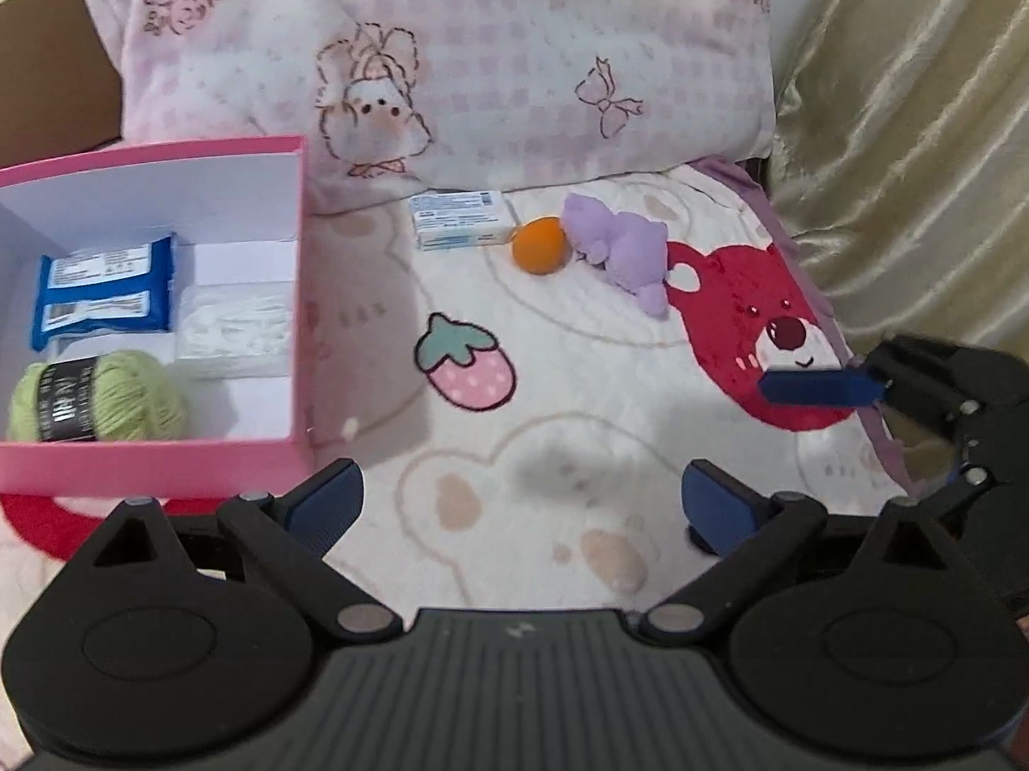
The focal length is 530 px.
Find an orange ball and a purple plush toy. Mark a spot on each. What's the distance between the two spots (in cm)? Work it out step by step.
Orange ball: at (540, 246), depth ≈ 40.9 cm
Purple plush toy: at (622, 252), depth ≈ 41.8 cm
Offset across the image ≈ 6.6 cm
Depth offset = 41.8 - 40.9 = 0.9 cm
Distance = √(offset across the image² + depth offset²) = √(6.6² + 0.9²) = 6.7 cm
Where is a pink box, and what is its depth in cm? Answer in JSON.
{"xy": [120, 464], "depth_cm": 20.4}
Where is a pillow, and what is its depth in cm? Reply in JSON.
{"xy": [512, 46], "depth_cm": 38.5}
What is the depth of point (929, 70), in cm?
52.5
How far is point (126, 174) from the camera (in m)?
0.28
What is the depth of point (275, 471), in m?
0.25
